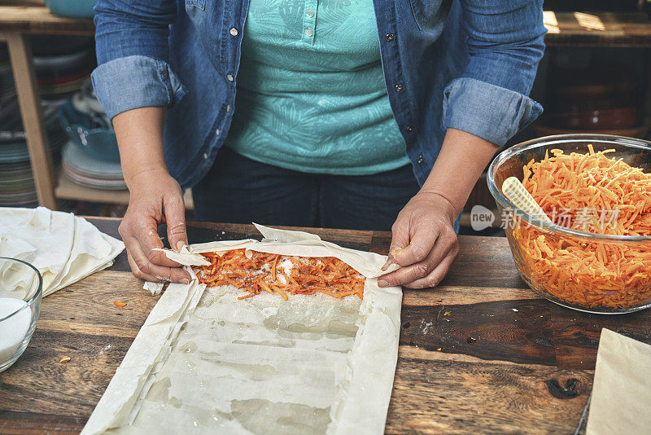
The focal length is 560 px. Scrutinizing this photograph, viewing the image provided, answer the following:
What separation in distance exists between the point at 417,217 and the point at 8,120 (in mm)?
2283

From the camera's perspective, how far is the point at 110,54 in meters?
1.28

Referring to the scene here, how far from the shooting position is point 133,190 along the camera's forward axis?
1.21 meters

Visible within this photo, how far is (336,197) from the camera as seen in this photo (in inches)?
60.6

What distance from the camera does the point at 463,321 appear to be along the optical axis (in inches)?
39.2

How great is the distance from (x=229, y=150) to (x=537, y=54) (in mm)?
789

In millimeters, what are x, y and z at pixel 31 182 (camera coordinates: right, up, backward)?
(-1344, 158, -2568)

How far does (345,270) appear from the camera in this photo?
44.1 inches

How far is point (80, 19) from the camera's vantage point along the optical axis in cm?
207

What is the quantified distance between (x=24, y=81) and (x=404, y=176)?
64.6 inches

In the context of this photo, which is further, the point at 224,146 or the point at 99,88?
the point at 224,146

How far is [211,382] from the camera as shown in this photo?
0.86 meters

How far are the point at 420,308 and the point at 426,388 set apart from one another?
0.20m

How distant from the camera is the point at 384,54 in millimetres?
1203

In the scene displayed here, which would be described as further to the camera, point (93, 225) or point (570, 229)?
point (93, 225)

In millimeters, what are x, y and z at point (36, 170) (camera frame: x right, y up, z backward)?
(-1250, 202, -2428)

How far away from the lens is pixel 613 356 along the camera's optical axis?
35.0 inches

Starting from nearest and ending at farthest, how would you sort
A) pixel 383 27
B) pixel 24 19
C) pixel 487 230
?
pixel 383 27, pixel 24 19, pixel 487 230

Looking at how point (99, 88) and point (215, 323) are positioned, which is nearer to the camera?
point (215, 323)

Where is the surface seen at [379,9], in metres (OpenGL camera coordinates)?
(0.11, 0.43, -1.16)

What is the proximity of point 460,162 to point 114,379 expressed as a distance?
2.59ft

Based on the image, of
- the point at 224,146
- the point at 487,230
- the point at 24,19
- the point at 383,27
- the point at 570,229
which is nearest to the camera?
the point at 570,229

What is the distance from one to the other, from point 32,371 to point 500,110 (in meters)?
1.00
